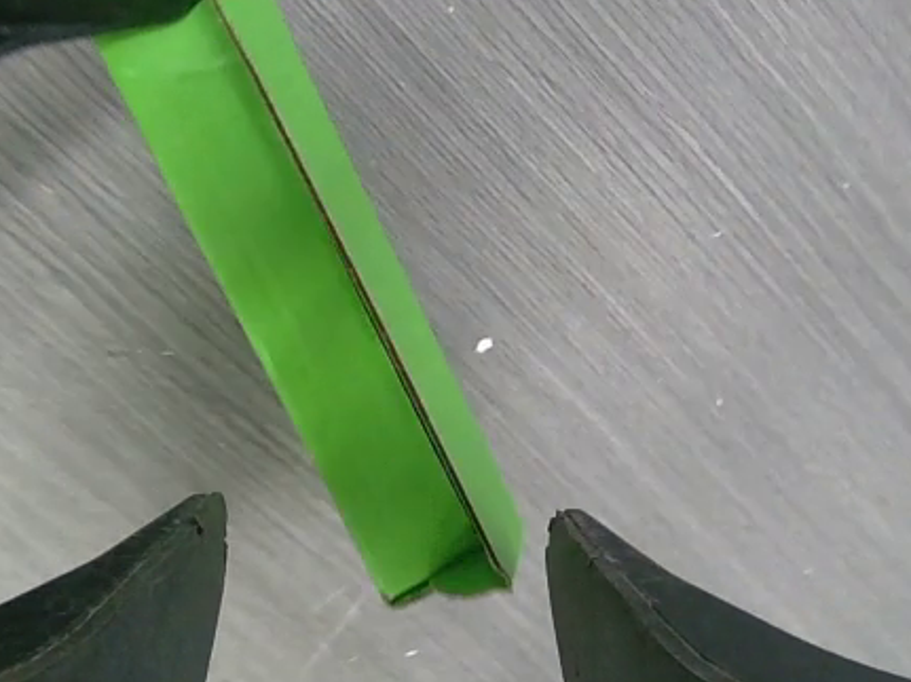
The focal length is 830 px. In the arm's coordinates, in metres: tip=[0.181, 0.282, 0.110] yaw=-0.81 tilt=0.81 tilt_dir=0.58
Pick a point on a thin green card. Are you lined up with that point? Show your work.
Thin green card: pixel (218, 91)
Spot straight below the gripper: (370, 508)
Gap right in the picture ≈ -0.028 m
Gap up in the picture ≈ 0.076 m
Picture right, in the arm's axes = (cos(yaw), sin(yaw)) = (cos(-0.81), sin(-0.81)) = (0.689, -0.724)
Picture up, in the arm's axes = (-sin(yaw), cos(yaw)) = (0.724, 0.689)
Move = gap right × picture right + gap up × picture up = -0.028 × (0.689, -0.724) + 0.076 × (0.724, 0.689) = (0.036, 0.073) m
Target = tip + move = (0.181, 0.282) + (0.036, 0.073) = (0.217, 0.355) m
Distance to move = √(0.036² + 0.073²) = 0.081 m
Lined up (within 0.02 m)? 0.081 ≥ 0.02, so no
